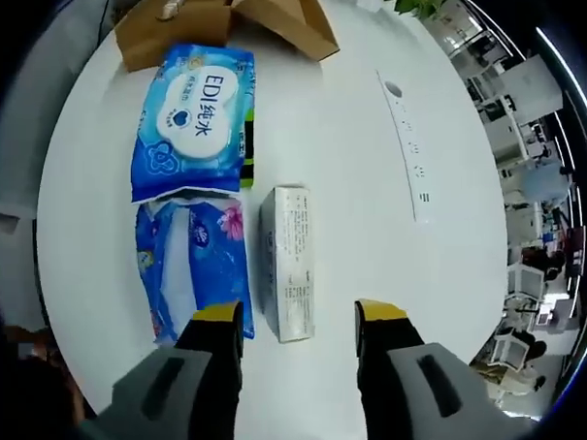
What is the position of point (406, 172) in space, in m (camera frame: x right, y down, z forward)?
(0.168, -0.070, 0.267)

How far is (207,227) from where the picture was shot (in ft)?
0.460

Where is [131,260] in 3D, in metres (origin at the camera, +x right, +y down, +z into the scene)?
(-0.165, 0.042, 0.157)

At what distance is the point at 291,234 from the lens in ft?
0.474

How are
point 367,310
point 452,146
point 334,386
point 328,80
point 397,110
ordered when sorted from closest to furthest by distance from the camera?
point 367,310
point 334,386
point 328,80
point 397,110
point 452,146

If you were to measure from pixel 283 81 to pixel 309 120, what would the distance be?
0.069 metres

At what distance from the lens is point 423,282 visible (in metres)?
0.257

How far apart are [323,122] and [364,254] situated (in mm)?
170

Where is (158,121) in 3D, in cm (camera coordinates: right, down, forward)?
(-12.3, -8.8, 13.9)

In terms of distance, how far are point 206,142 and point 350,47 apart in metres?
0.350

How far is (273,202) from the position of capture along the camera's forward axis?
147mm

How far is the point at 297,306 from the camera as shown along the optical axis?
0.457ft

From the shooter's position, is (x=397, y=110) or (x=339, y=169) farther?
(x=397, y=110)

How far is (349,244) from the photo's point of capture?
0.226 m

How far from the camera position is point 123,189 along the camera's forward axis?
6.33 inches

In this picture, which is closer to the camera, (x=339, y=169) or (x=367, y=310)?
(x=367, y=310)

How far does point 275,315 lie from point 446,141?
456 mm

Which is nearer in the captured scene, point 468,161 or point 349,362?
point 349,362

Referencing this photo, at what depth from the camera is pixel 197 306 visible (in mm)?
121

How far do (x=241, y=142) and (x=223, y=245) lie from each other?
0.089m

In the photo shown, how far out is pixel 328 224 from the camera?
22.1cm

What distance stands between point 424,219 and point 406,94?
251mm

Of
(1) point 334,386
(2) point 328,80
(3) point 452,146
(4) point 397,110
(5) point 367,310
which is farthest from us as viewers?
(3) point 452,146
